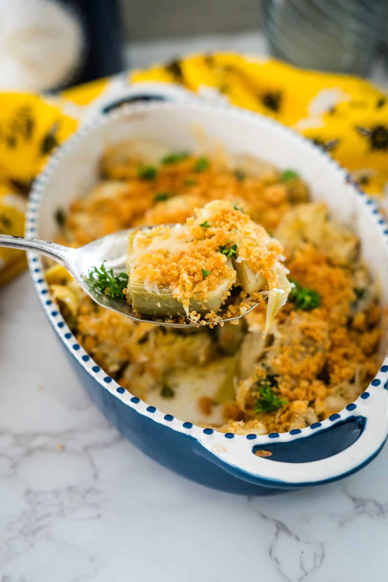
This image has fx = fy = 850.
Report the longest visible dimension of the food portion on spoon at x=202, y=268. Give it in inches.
2.7 in
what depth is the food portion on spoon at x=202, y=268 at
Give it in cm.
29.6 cm
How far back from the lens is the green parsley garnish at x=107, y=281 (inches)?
12.3 in
